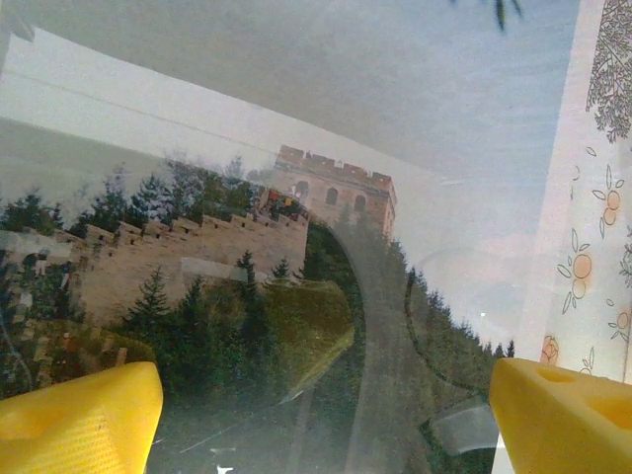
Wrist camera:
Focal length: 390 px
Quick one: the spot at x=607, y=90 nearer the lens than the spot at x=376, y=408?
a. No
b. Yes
a
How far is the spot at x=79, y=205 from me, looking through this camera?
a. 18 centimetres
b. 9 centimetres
b
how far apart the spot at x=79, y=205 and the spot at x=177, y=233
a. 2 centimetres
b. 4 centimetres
a
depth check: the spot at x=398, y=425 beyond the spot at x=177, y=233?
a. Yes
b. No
a
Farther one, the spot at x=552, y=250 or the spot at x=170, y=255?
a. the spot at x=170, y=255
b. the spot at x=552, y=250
b
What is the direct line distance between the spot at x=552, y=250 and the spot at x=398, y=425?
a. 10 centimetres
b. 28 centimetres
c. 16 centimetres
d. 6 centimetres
a
